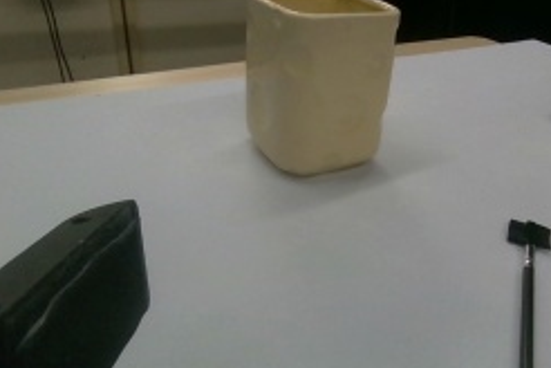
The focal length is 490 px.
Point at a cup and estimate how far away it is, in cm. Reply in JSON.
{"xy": [319, 34], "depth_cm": 27.5}
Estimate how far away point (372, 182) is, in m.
0.336
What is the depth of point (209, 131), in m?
0.380
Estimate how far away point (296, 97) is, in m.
0.294
